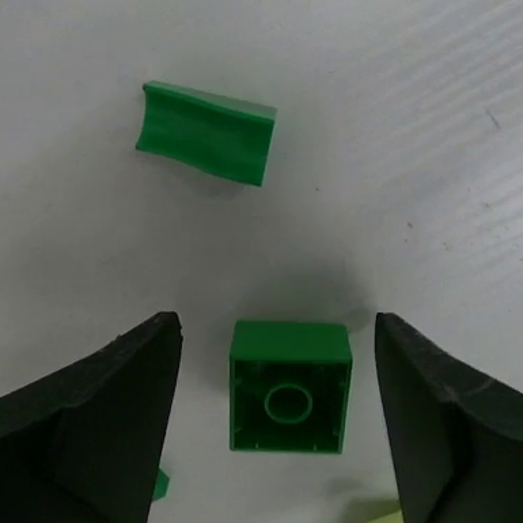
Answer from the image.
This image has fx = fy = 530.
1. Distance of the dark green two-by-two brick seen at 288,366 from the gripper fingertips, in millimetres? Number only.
13
